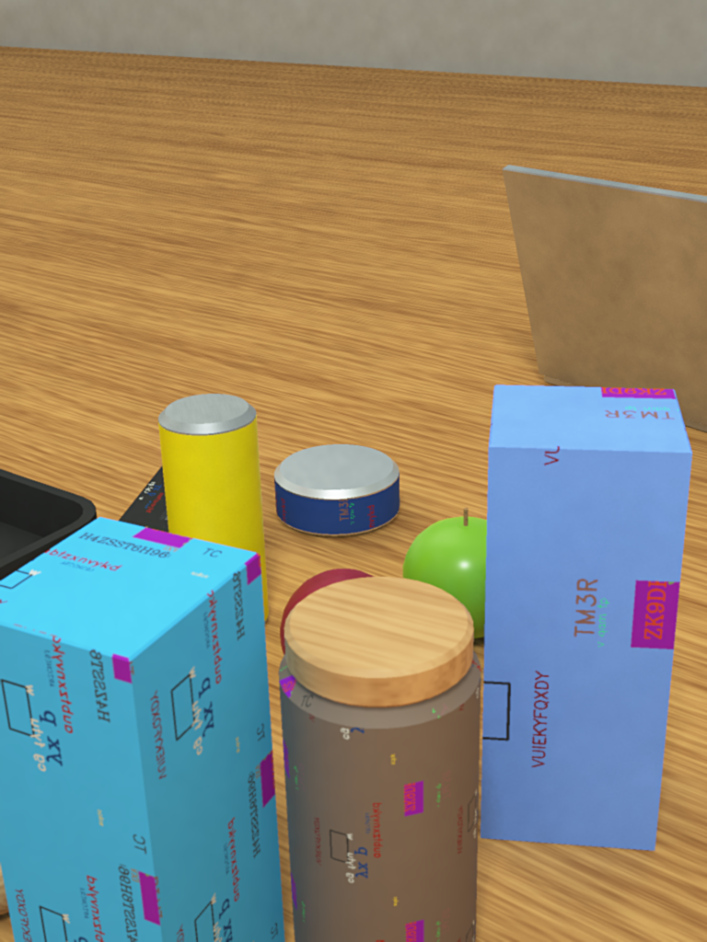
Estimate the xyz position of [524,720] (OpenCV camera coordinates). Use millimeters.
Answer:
(72, 105, 518)

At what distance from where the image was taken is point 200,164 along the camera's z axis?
2.09 meters

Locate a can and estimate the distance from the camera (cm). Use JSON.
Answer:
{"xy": [337, 490], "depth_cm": 80.2}

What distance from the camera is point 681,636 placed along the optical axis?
696mm

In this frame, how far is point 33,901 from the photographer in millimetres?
426

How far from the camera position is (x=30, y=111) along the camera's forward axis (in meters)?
2.74

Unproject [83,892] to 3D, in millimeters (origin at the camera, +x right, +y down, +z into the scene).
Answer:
(-90, 140, 410)

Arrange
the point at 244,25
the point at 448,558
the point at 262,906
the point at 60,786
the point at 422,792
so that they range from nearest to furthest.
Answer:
the point at 60,786
the point at 422,792
the point at 262,906
the point at 448,558
the point at 244,25

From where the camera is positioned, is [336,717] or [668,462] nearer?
[336,717]

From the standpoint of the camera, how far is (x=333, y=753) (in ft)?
1.37

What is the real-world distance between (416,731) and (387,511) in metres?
0.41

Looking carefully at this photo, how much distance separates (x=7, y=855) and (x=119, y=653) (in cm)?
11.2

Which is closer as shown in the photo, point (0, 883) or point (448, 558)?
point (0, 883)

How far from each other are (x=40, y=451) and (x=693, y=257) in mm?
512

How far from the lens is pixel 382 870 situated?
434 mm

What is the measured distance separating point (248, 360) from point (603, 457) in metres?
0.72

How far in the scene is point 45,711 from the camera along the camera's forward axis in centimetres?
38.3

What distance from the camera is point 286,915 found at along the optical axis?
0.51 meters
